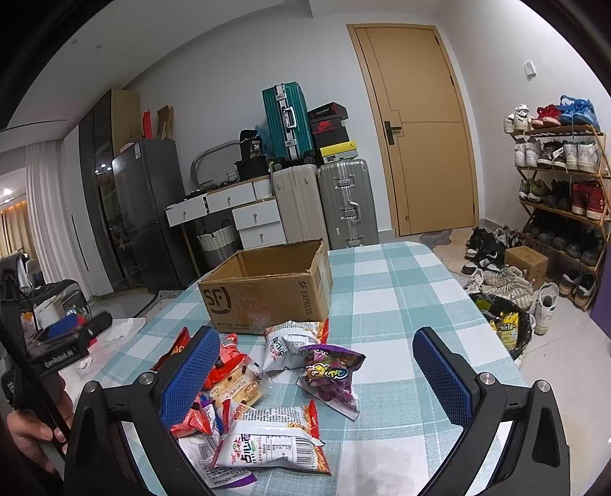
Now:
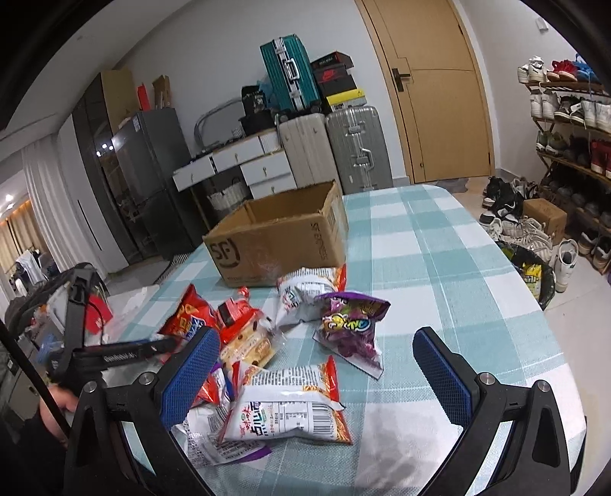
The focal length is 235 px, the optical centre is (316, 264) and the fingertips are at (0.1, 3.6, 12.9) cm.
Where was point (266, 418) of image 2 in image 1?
[255, 448]
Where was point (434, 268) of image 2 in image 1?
[409, 322]
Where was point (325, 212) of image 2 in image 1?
[313, 271]
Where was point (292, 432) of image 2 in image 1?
[277, 462]
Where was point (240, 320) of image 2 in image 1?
[229, 363]
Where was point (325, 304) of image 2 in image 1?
[308, 354]
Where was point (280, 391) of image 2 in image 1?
[268, 426]
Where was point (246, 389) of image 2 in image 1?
[237, 423]
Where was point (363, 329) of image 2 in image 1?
[342, 377]
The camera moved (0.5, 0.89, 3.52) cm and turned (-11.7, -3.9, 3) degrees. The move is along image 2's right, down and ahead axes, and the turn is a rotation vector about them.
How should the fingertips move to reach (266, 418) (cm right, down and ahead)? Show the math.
Match in image 1: (255, 448)
Lens distortion: too large to triangulate
Estimated depth ≈ 15.3 cm
Right of the camera ≈ -3.9 cm
Down from the camera ≈ 12.2 cm
From the fingertips = (right, down, depth) - fingertips = (-3.9, 12.2, 15.3) - (0.1, 3.6, 12.9) = (-4.0, 8.6, 2.4) cm
Between the fingers? no
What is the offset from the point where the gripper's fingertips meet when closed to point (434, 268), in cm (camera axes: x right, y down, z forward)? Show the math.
Match in image 1: (409, 322)
Lens distortion: small
Corrected for the turn = (409, 322) rotated by (11.7, 3.9, -3) degrees = (427, 269)
Disparity in x = 427 - 434 = -7 px, too small to triangulate
Estimated depth ≈ 32.0 cm
Right of the camera ≈ 17.6 cm
Down from the camera ≈ 0.6 cm
From the fingertips = (right, down, depth) - fingertips = (17.6, 0.6, 32.0) - (0.1, 3.6, 12.9) = (17.5, -3.0, 19.1) cm
Between the fingers? no
